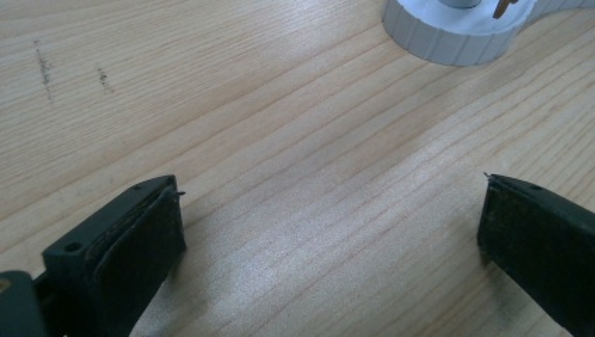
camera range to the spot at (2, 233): 0.098 m
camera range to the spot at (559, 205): 0.065 m
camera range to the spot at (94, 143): 0.113 m
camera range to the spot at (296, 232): 0.097 m
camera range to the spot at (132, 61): 0.131 m
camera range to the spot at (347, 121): 0.116 m
